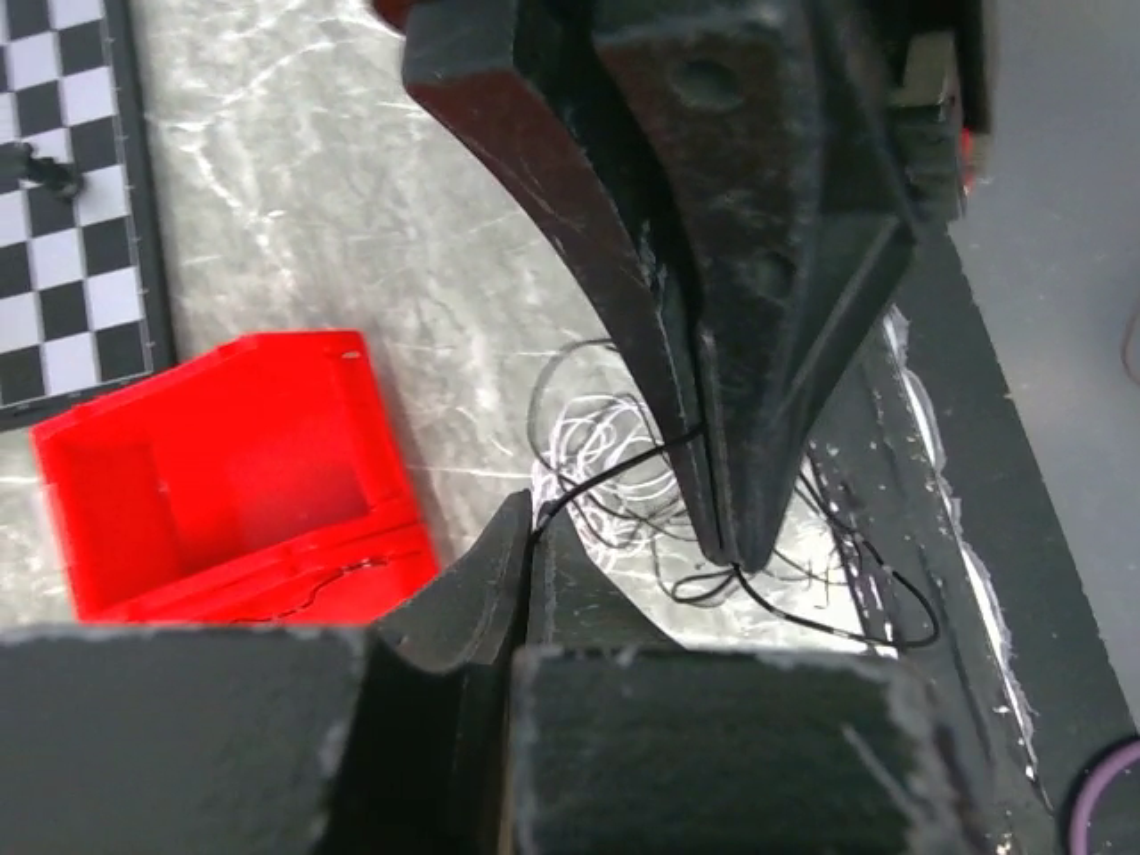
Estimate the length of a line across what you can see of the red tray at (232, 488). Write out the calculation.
True span ~ 18.5 cm
Edge pixels: (65, 559), (398, 448)
Span in the image = sqrt((398 - 65)**2 + (559 - 448)**2) = 351 px
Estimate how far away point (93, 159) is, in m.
0.46
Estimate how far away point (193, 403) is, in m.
0.41
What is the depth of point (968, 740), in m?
0.38
